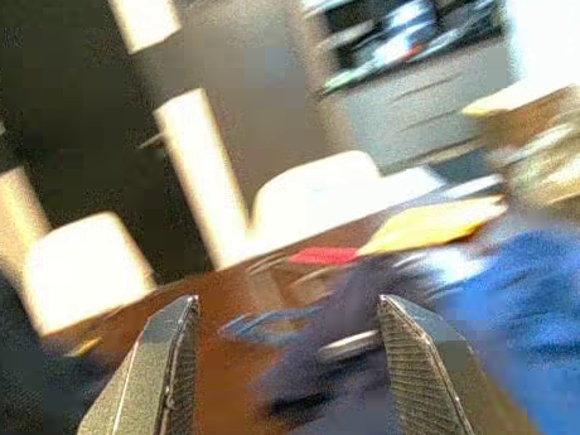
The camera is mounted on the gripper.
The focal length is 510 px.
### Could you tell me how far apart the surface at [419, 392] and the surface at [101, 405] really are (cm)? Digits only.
5.3

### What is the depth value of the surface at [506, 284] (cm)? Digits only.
40.4

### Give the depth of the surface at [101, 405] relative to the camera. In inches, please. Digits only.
2.9

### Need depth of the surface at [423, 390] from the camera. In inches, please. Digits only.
3.5

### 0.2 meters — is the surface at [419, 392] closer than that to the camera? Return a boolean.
True

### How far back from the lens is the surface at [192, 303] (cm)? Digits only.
10.8

